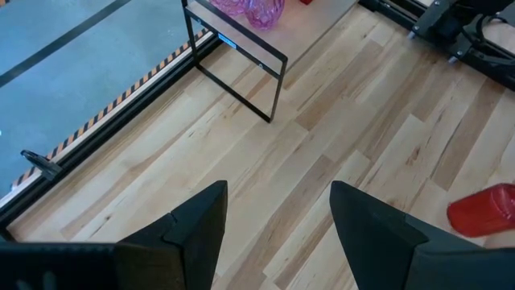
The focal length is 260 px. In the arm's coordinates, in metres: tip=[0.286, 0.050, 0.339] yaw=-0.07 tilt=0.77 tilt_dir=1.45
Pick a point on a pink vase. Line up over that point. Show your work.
Pink vase: at (256, 13)
Spot straight below the gripper: (255, 246)
Gap right in the picture ~ -0.008 m
Gap up in the picture ~ 0.305 m
Picture right, in the arm's axes = (cos(yaw), sin(yaw)) = (cos(-0.07), sin(-0.07)) = (0.998, -0.070)
Picture up, in the arm's axes = (-sin(yaw), cos(yaw)) = (0.070, 0.998)
Move = gap right * picture right + gap up * picture up = -0.008 * (0.998, -0.070) + 0.305 * (0.070, 0.998) = (0.013, 0.305) m
Target = tip + move = (0.286, 0.050) + (0.013, 0.305) = (0.299, 0.355) m
Length of the move = sqrt(0.013**2 + 0.305**2) = 0.305 m
Already lined up (within 0.02 m)? 0.305 >= 0.02, so no
